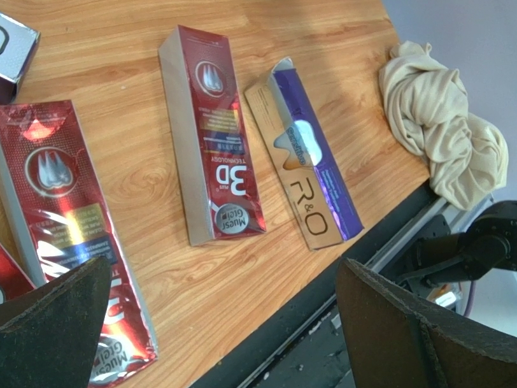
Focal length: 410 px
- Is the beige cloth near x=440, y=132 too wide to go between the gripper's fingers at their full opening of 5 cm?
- Yes
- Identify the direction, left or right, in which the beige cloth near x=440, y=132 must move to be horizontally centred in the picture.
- Left
